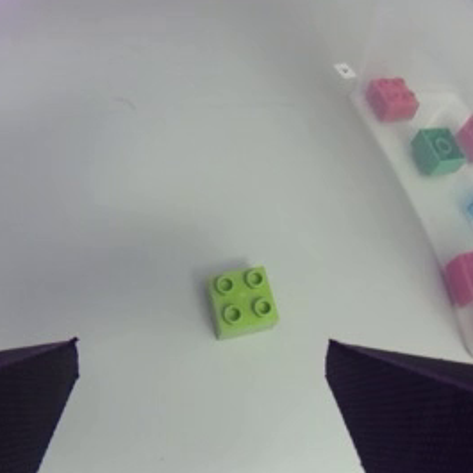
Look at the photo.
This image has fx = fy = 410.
**Question:** The lime brick width? Don't guess: give skip if it isn't shown.
**Answer:** roughly 1.3 inches

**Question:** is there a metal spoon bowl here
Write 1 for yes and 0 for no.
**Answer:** 0

